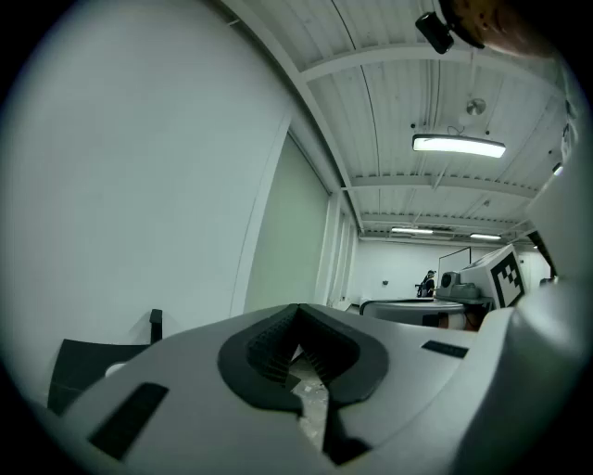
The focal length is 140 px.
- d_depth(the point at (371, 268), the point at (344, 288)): 1.03 meters
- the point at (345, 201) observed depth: 2.79 meters
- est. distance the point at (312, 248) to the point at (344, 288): 2.26 meters
